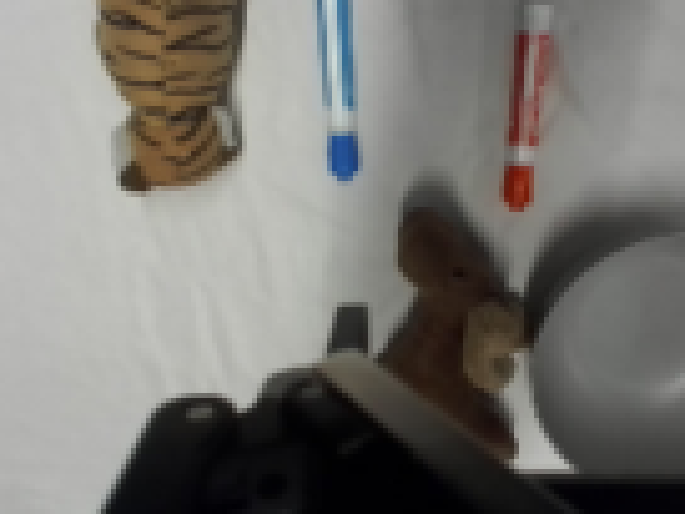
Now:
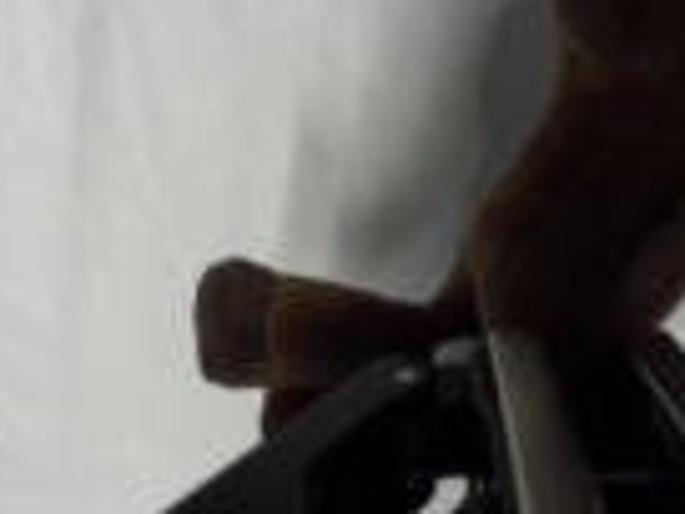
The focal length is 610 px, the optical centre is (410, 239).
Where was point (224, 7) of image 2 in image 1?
[261, 280]
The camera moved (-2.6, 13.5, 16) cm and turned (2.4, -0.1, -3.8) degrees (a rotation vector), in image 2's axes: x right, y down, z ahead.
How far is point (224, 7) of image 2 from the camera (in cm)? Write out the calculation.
Match in image 1: (261, 280)
Lens distortion: small
Without the rotation = (261, 280) rotated by (-2.4, 0.1, 3.8) degrees = (258, 296)
Disparity in y = 296 − 7 = 289 px
Pixels from centre = 296 − 239 = 57 px
Depth = (focal length × move down − pixels from centre × move ahead) / disparity = (610 × 13.5 − 57 × 16) / 289 = (8235 − 912) / 289 = 7323 / 289 = 25.3 cm
